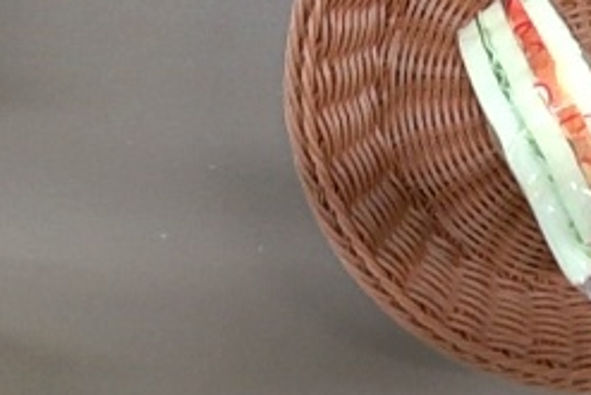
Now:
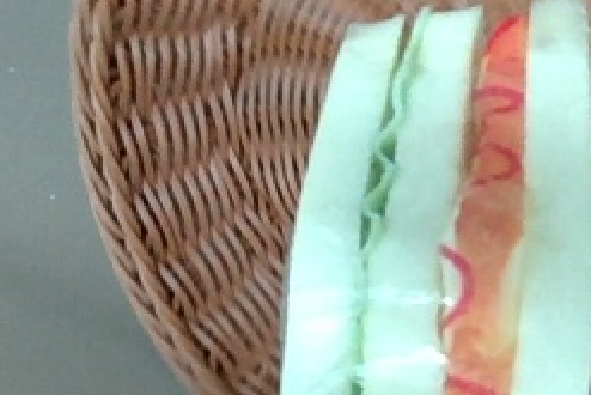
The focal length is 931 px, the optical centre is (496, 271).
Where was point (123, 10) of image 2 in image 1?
[320, 43]
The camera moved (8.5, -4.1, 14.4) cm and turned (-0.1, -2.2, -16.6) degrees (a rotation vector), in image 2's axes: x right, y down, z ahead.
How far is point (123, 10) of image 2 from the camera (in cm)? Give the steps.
Same point in image 1: (320, 43)
Lens distortion: small
Without the rotation = (320, 43) rotated by (0.1, 2.2, 16.6) degrees = (428, 7)
Disparity in x = 428 - 123 = 305 px
Pixels from centre = 428 - 496 = -68 px
Depth = (focal length · move right - pixels from centre · move ahead) / disparity = (931 · 8.5 - (-68) · 14.4) / 305 = (7913.5 - (-979.2)) / 305 = 8892.7 / 305 = 29.2 cm
